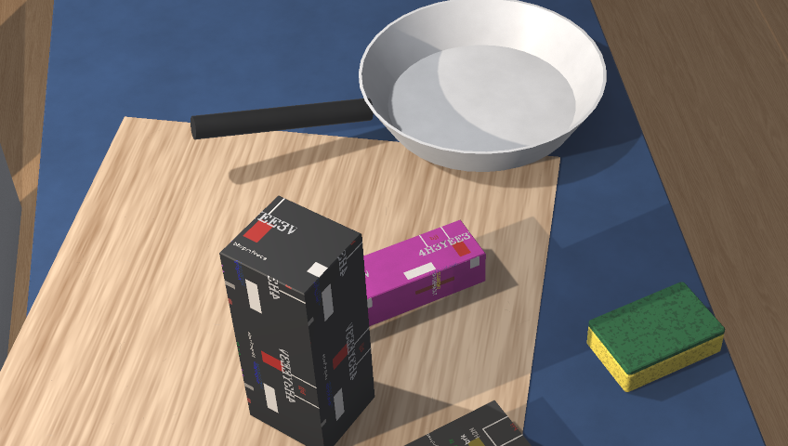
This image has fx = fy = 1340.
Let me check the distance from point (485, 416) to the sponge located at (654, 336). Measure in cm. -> 15.6
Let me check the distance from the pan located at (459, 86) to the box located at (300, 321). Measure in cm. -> 48.0
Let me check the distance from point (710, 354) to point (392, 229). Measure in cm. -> 30.3
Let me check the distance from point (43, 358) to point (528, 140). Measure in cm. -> 49.3
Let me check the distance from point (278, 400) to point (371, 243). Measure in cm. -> 22.1
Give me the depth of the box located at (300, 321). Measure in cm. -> 93.1
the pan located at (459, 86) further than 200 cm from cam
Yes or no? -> no
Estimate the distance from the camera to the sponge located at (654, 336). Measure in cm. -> 107.7
